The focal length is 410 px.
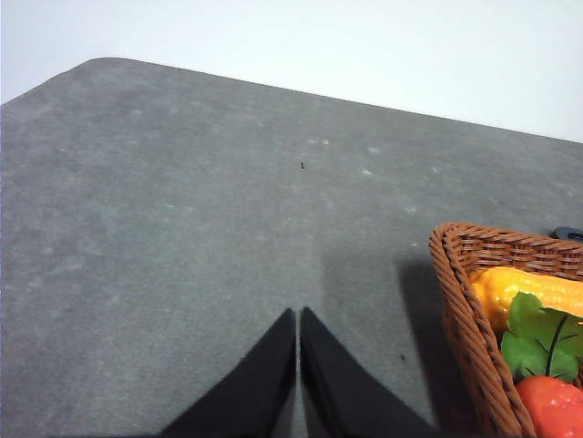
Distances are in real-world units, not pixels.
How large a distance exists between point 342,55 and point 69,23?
0.44 m

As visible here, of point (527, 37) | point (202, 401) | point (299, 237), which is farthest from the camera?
point (527, 37)

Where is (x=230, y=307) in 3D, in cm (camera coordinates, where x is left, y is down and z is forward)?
(5.0, 6.1, 28.4)

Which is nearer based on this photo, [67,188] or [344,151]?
[67,188]

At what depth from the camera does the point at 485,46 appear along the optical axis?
681mm

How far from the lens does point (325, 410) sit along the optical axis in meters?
0.08

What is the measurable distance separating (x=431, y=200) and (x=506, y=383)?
0.31 metres

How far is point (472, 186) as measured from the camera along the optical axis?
52.4cm

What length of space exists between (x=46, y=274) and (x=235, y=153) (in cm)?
24.8

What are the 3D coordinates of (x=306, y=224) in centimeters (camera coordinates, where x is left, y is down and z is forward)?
(-0.3, 0.6, 38.5)

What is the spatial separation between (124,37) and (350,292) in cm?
60.3

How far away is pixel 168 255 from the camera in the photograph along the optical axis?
316 mm

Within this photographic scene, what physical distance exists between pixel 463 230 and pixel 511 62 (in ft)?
1.75

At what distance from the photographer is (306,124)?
605 millimetres

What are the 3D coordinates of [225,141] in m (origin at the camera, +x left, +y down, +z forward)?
(0.094, -0.092, 0.500)

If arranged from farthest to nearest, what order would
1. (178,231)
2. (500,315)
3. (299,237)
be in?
(299,237), (178,231), (500,315)

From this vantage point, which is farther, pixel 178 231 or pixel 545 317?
pixel 178 231

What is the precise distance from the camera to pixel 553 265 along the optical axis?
30.8cm

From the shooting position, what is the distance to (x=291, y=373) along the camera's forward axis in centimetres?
10.2

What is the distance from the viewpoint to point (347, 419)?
0.07 m

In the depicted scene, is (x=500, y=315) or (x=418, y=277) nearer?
(x=500, y=315)

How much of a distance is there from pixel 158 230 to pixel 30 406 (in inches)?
6.22

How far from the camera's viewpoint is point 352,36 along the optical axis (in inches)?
26.55
